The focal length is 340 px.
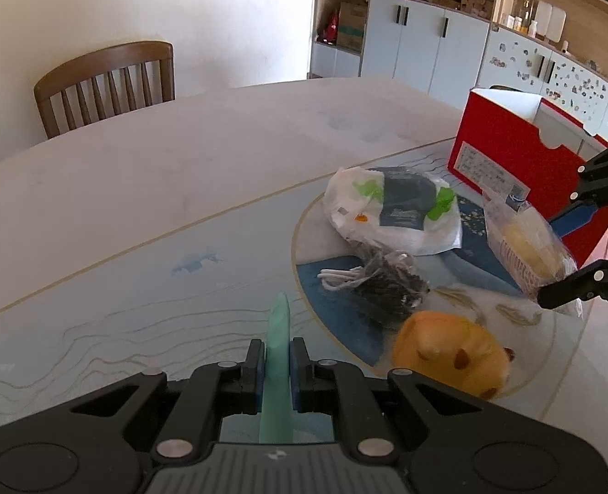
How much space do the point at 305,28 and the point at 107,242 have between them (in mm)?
1305

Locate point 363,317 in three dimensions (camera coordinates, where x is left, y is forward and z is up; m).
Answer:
(-0.040, 0.223, -0.046)

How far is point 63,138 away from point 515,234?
1.734ft

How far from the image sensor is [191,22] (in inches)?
36.15

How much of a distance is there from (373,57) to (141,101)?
2.054 metres

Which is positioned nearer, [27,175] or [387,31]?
[27,175]

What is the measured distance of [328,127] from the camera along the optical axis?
0.439m

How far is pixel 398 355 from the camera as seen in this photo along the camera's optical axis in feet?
0.578

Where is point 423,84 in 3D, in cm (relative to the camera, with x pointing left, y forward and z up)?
(-87.1, 215.4, 116.2)

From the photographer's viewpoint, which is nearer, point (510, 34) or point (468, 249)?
point (468, 249)

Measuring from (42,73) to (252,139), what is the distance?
2.859 feet

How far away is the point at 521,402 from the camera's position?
180mm

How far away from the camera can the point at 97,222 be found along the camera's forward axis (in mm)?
265

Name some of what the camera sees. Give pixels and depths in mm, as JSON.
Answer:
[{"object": "wooden chair", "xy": [108, 84], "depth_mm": 844}, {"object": "long mint-green stick", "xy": [278, 327], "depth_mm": 150}, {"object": "red box", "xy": [522, 166], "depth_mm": 304}]

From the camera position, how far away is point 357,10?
225.8cm

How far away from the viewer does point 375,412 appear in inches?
2.77

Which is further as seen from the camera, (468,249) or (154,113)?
(154,113)

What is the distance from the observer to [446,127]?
1.684 feet
